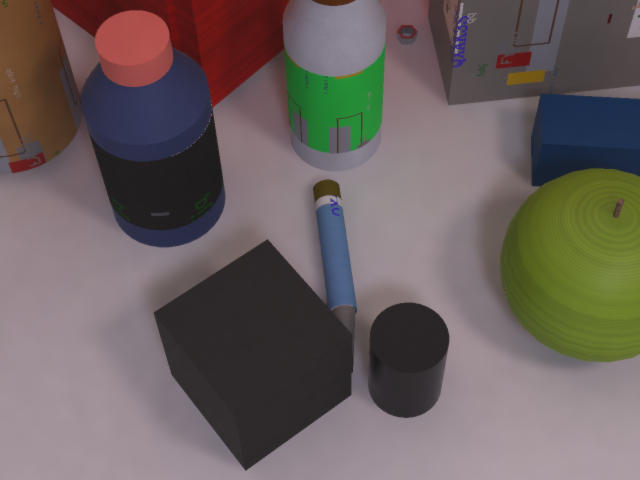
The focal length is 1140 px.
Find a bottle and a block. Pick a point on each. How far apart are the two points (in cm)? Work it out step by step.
Bottle: pixel (153, 132), depth ~ 47.3 cm
Block: pixel (257, 352), depth ~ 44.8 cm
Gap in the image plane ~ 9.9 cm
Depth gap = 47.3 - 44.8 = 2.5 cm
Distance = sqrt(gap in the image plane**2 + depth gap**2) = sqrt(9.9**2 + 2.5**2) = 10.2 cm
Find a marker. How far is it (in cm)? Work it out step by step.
Location: (335, 254)
Opposite edges: (324, 278), (351, 274)
Size in pixels = sqrt((351 - 324)**2 + (278 - 274)**2) = 27 px
Real size ~ 1.3 cm
Depth = focal length * real size / size in pixels = 1140 * 1.3 / 27 = 54.9 cm
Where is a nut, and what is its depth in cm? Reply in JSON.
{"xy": [408, 30], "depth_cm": 61.1}
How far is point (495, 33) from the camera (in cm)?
54.3
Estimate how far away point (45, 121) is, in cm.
54.3
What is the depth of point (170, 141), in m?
0.478
